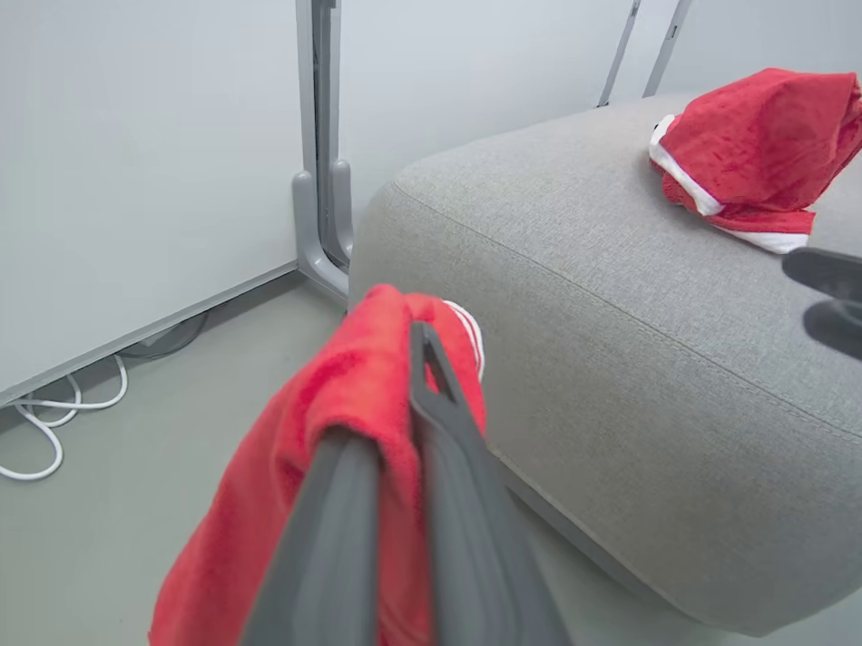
Q1. What's the cloth at pixel (753, 150)'s width in millimeters? A rough figure will do.
A1. 132 mm.

Q2. If you stretched a string from the grey seat at pixel (717, 452) straight to the red garment at pixel (346, 390), how long would it be in millimeters? A rough figure will do.
A2. 333 mm.

Q3. Depth-wise, which is further back, the grey seat or the cloth at pixel (753, 150)?
A3. The cloth.

